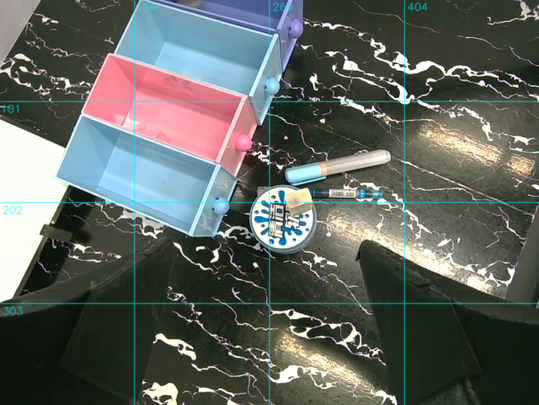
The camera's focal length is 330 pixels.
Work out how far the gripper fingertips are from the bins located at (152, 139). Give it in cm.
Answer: approx. 23.7 cm
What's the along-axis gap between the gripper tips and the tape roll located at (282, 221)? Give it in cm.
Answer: approx. 10.8 cm
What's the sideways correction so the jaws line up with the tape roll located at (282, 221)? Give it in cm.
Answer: right by 1.2 cm
